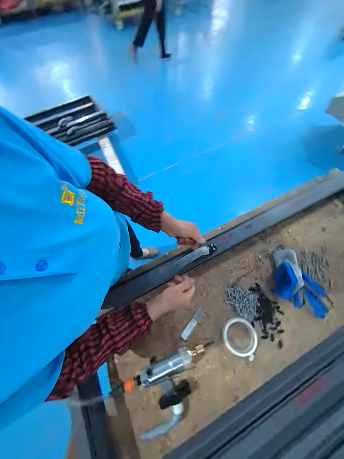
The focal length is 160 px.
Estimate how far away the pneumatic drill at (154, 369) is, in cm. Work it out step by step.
Edges: (111, 389), (213, 343)
True span parallel to the image plane ≈ 30.9 cm
Span in pixels = sqrt((213 - 111)^2 + (389 - 343)^2) = 112 px
Depth = focal length * true span / span in pixels = 160 * 30.9 / 112 = 44.1 cm
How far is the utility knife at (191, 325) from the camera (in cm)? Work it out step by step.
Edges: (202, 308), (182, 339)
True span parallel to the image plane ≈ 11.8 cm
Span in pixels = sqrt((202 - 182)^2 + (339 - 308)^2) = 37 px
Depth = focal length * true span / span in pixels = 160 * 11.8 / 37 = 51.0 cm
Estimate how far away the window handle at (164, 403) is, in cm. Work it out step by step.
Edges: (171, 380), (147, 440)
True span parallel to the image plane ≈ 16.5 cm
Span in pixels = sqrt((171 - 147)^2 + (440 - 380)^2) = 65 px
Depth = focal length * true span / span in pixels = 160 * 16.5 / 65 = 40.6 cm
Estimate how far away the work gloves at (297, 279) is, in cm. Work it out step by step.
Edges: (273, 252), (324, 318)
True span parallel to the image plane ≈ 26.9 cm
Span in pixels = sqrt((324 - 273)^2 + (318 - 252)^2) = 83 px
Depth = focal length * true span / span in pixels = 160 * 26.9 / 83 = 51.9 cm
